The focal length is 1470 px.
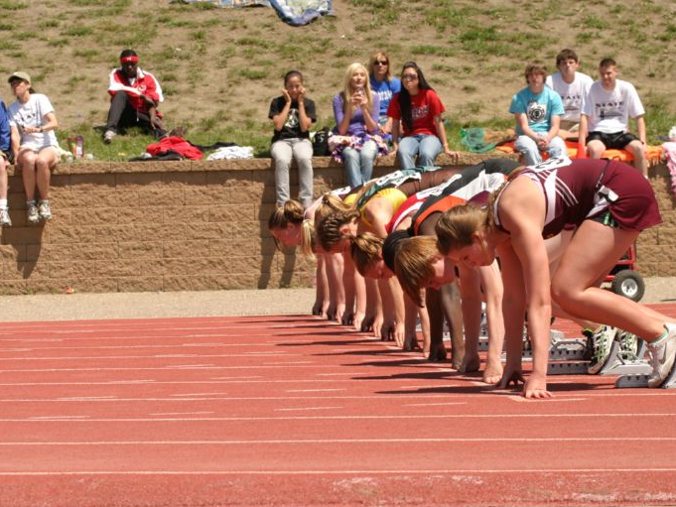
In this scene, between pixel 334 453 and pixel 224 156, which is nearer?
pixel 334 453

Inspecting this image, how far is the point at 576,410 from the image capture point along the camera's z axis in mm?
7225

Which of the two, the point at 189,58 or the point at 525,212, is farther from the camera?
the point at 189,58

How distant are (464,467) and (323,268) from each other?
881 centimetres

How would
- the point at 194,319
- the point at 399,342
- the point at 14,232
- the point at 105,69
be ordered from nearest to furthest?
the point at 399,342 → the point at 194,319 → the point at 14,232 → the point at 105,69

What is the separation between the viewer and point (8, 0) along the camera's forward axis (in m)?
31.9

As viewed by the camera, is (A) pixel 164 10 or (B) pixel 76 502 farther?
(A) pixel 164 10

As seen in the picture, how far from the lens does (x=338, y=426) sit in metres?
7.09

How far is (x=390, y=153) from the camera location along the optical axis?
17.6 meters

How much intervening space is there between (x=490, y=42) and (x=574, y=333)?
19.0 m

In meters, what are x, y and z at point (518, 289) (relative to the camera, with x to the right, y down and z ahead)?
(0.97, 0.19, 7.82)

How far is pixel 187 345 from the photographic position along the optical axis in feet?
40.2

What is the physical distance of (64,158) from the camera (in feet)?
59.5

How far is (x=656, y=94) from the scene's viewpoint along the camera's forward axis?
27.6 m

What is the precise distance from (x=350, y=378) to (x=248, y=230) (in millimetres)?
8860

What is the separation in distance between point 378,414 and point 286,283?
1067 cm

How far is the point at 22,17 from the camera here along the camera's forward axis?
31.1 metres

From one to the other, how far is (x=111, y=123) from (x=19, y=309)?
474 cm

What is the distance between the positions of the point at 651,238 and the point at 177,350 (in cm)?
811

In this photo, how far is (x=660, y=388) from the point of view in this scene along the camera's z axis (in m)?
7.97

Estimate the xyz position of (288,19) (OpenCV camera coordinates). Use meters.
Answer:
(-1.04, -4.92, 30.80)

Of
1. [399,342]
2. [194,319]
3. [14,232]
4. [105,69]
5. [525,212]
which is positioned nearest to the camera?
[525,212]

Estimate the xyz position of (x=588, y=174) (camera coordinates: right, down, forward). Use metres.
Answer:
(1.32, -0.42, 7.69)
